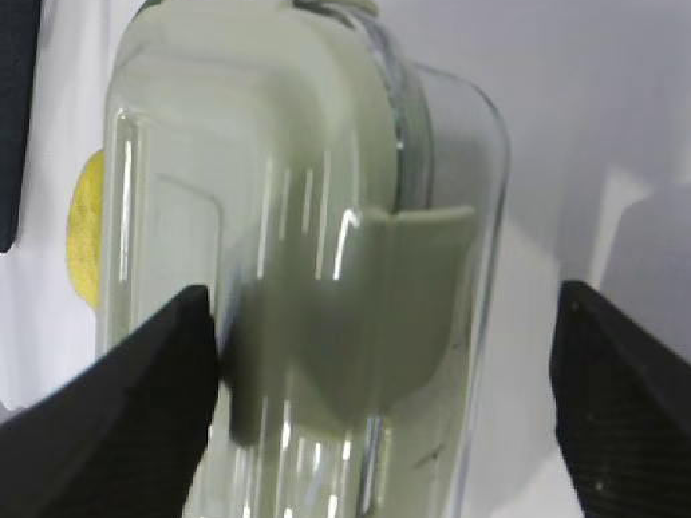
<question>Suppose the planner flips the frame vertically. Which side, right or left, holds the lemon?</question>
<answer>left</answer>
<question>Nudging the lemon sideways with fingers on its left side in the camera's view: away from the gripper or toward the gripper?</question>
<answer>toward the gripper</answer>
